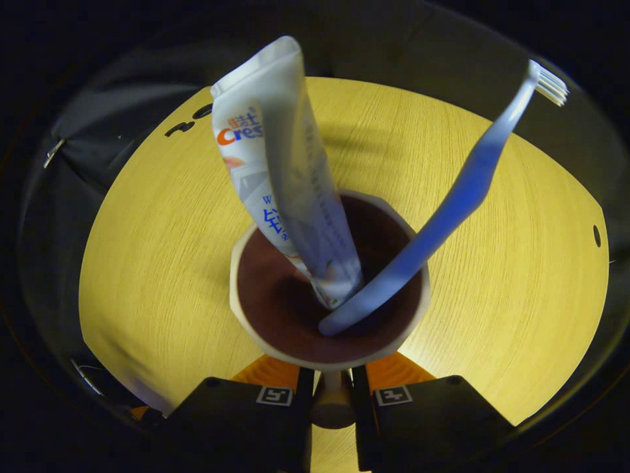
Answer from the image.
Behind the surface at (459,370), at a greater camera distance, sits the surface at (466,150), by 2.6 inches.
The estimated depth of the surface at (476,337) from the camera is 5.7 inches.
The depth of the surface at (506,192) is 7.1 inches.
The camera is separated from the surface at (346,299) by 3.5 inches.
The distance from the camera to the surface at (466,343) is 5.7 inches.
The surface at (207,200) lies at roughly 8.6 inches from the camera.
